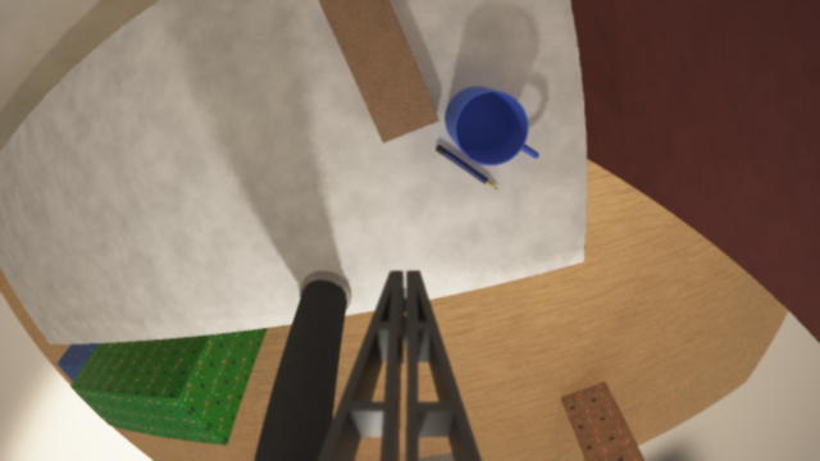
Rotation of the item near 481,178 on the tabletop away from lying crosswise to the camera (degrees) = 34
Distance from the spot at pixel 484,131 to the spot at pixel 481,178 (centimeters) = 7
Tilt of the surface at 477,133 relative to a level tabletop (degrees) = 0
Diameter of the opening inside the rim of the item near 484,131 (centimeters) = 9
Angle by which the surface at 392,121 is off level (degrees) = 0
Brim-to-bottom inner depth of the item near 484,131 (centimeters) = 7
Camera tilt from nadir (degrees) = 28
